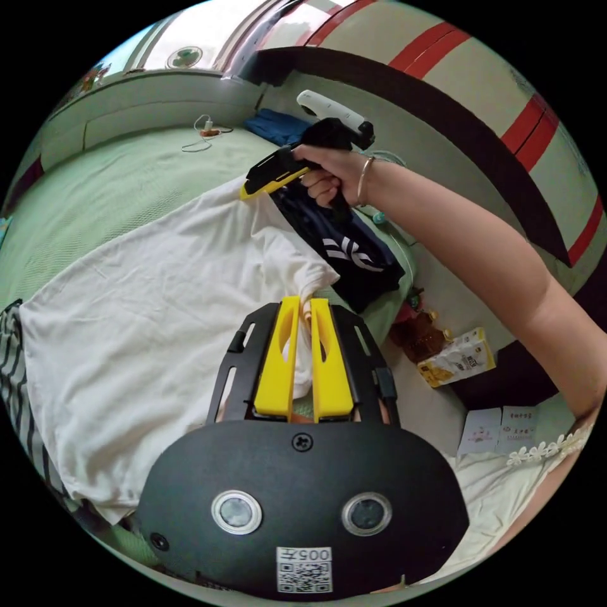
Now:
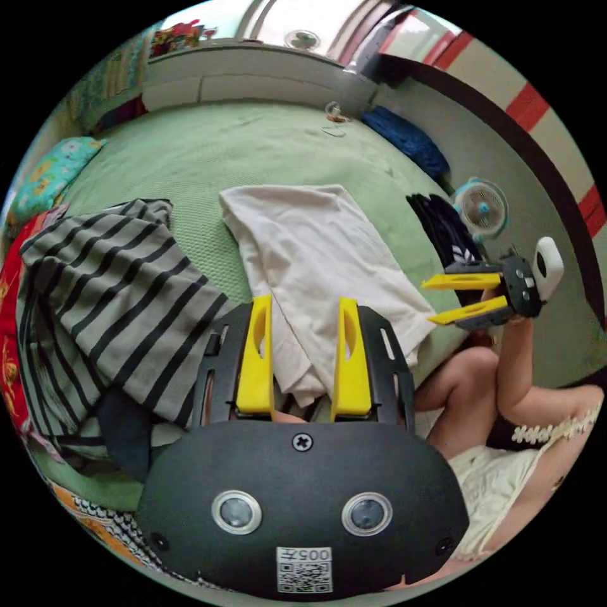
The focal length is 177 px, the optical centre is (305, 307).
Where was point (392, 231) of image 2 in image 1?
[222, 250]
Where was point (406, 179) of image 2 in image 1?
hidden
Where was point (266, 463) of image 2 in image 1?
on the gripper
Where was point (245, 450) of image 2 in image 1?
on the gripper
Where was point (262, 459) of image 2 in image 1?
on the gripper
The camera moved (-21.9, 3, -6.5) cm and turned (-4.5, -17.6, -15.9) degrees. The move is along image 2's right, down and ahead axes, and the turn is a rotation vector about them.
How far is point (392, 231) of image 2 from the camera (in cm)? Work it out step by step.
Same point in image 1: (222, 250)
Lens distortion: too large to triangulate
Depth by eye ≈ 35.7 cm
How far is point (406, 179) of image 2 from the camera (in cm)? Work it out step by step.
Same point in image 1: hidden, so can't triangulate
Depth by eye ≈ 53.7 cm
